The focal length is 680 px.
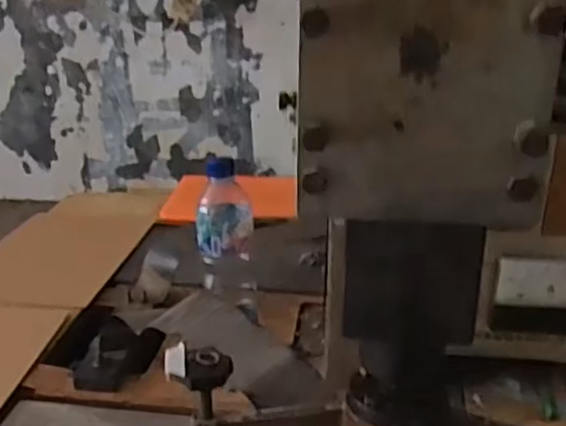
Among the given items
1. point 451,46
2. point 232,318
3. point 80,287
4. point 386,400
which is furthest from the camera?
point 80,287

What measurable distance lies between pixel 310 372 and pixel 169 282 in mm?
401

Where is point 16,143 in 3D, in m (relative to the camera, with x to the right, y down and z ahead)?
(-0.782, -0.205, 1.951)

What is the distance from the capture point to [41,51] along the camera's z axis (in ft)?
6.116

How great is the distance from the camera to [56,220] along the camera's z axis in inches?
47.18

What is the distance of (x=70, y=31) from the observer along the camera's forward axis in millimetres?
1835

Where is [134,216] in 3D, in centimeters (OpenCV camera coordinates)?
(-27.6, 0.6, 125.2)

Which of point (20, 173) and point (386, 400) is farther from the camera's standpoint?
point (20, 173)

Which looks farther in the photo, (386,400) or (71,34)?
(71,34)

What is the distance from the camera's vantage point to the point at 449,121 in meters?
0.325

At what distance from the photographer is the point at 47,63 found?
1.872 metres

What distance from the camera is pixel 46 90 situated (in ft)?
6.213

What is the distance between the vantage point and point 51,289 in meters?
1.017

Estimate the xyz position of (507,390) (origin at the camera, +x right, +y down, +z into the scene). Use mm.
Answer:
(237, 188, 735)

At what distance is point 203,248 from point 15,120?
4.527 feet

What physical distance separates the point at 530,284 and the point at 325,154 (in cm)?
38.0

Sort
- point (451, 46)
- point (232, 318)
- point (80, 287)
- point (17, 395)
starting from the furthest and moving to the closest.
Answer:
point (80, 287), point (17, 395), point (232, 318), point (451, 46)

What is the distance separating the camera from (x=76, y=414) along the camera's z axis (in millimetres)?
687

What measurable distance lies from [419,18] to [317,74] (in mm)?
51

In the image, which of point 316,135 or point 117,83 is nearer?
point 316,135

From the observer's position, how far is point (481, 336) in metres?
0.678

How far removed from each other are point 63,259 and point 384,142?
87.0 cm

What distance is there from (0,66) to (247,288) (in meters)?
1.401
